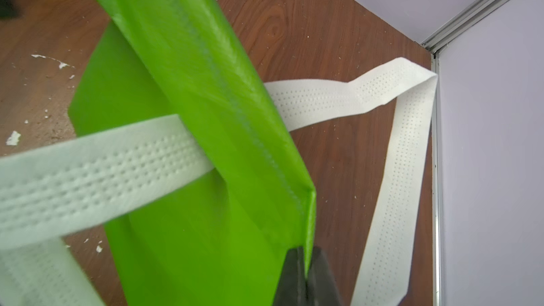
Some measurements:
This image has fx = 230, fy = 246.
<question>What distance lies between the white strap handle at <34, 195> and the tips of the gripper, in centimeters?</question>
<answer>Roughly 8.4cm.</answer>
